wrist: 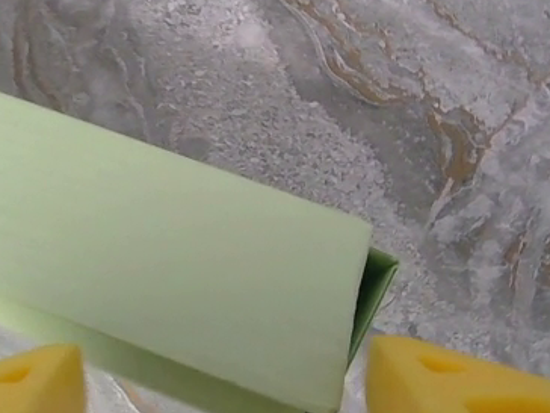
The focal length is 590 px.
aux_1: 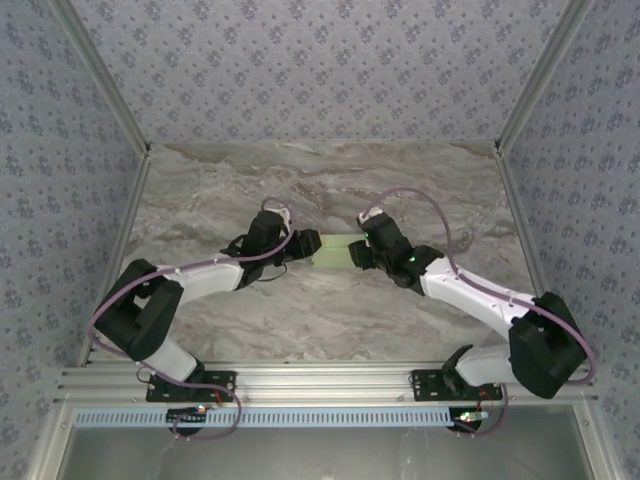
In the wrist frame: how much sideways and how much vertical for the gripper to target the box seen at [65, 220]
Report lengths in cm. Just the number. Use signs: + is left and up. 3.0, 1.0
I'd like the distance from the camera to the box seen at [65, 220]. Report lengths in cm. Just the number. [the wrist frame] 11.3
